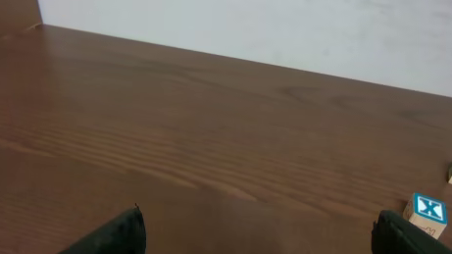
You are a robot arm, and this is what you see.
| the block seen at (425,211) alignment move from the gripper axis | 6.0 inches to the right, 5.5 inches down |
